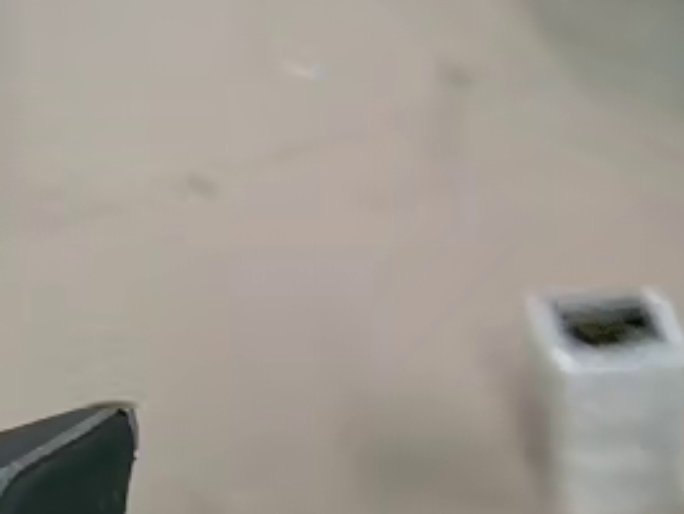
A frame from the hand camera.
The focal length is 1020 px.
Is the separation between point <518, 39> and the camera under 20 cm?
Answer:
no
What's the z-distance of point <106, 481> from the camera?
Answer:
approximately 9.3 cm
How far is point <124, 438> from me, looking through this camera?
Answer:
approximately 10.0 cm
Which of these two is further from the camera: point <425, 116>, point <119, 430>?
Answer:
point <425, 116>
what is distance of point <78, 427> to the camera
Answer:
approximately 8.9 cm
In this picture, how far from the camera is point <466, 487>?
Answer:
approximately 15.9 cm
